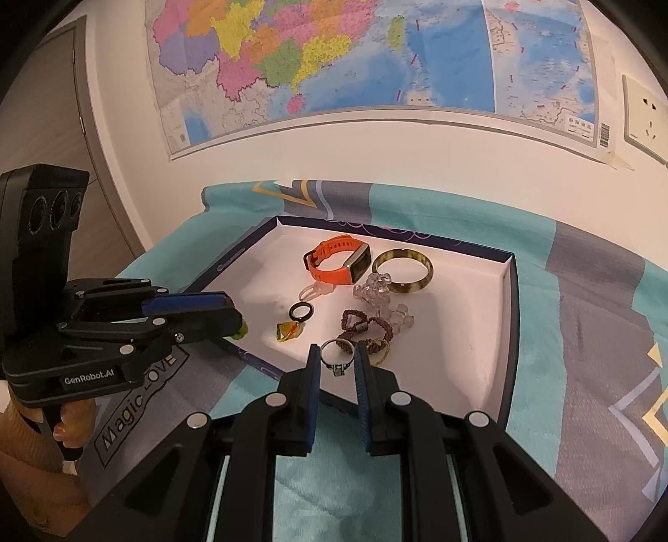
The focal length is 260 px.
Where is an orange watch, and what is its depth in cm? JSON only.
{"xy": [353, 268], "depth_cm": 24.4}
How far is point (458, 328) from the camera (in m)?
0.19
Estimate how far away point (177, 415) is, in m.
0.17
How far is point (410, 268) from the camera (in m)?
0.26
